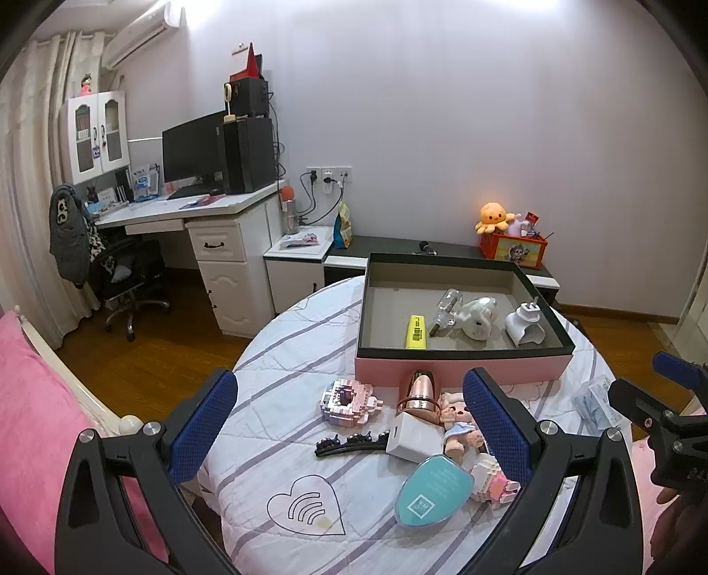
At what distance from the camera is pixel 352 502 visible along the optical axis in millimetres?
186

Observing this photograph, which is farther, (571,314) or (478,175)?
(571,314)

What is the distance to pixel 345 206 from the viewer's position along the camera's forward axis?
140.9cm

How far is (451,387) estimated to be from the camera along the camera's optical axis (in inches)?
11.62

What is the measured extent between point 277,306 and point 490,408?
4.736 feet

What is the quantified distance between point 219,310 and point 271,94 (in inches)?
47.30

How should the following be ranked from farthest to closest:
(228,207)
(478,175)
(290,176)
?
1. (290,176)
2. (478,175)
3. (228,207)

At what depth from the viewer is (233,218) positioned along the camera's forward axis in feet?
3.423

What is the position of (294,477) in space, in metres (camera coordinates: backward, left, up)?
(-0.206, 0.049, -0.173)

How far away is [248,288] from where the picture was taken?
122.6 centimetres

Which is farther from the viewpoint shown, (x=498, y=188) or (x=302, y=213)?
(x=302, y=213)

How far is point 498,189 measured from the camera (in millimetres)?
1246

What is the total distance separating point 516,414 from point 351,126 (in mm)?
1474

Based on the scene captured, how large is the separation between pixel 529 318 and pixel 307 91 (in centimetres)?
146.5

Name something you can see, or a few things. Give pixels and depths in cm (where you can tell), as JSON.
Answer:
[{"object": "teal heart-shaped case", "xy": [432, 491], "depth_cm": 16.6}, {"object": "white charger cube", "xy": [412, 442], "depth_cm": 21.0}, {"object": "doll", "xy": [458, 423], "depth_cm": 22.6}, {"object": "pastel brick model", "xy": [348, 400], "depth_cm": 26.5}, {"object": "round quilt-covered counter", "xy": [283, 354], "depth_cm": 34.7}, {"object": "pink-sided box", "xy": [460, 372]}]

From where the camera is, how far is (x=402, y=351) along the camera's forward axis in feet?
0.907

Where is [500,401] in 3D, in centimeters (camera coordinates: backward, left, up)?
(-7.7, -5.3, -3.8)

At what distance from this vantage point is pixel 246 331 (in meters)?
1.388
